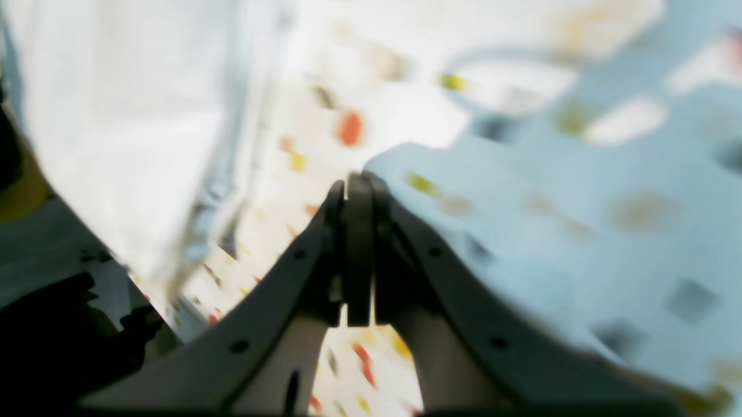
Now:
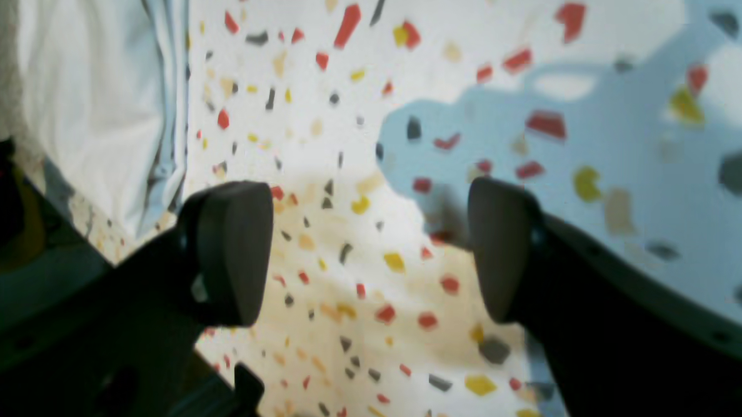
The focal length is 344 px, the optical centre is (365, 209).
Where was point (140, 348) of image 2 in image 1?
on the gripper
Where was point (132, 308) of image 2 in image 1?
on the gripper
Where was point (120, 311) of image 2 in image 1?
on the gripper
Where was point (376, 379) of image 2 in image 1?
out of view
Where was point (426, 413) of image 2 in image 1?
out of view
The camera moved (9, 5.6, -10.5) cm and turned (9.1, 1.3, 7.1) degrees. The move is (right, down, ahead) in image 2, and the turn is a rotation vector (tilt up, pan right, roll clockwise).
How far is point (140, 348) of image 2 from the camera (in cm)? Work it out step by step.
In image 1: it moves with the camera, so can't triangulate
Depth ≈ 6.4 cm
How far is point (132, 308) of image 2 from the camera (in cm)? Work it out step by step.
In image 1: it moves with the camera, so can't triangulate
Depth ≈ 6.2 cm
